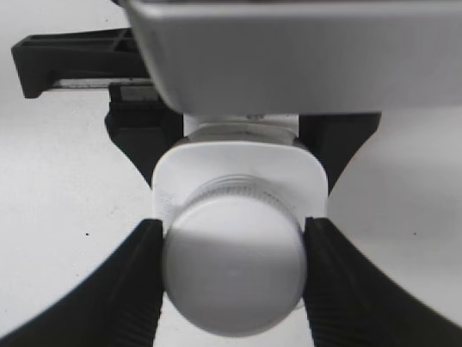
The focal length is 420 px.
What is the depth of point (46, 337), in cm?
6.8
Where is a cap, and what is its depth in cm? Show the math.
Pixel: (234, 275)
Endpoints: (234, 179), (234, 336)
Span in pixels = 336 - 179 = 157 px
Physical span ≈ 4.0 cm
Distance = focal length · physical span / span in pixels = 420 · 4.0 / 157 = 10.7 cm
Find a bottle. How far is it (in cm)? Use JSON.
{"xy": [237, 166], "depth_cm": 12.7}
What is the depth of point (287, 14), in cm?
6.3
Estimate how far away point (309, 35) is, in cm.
6.5
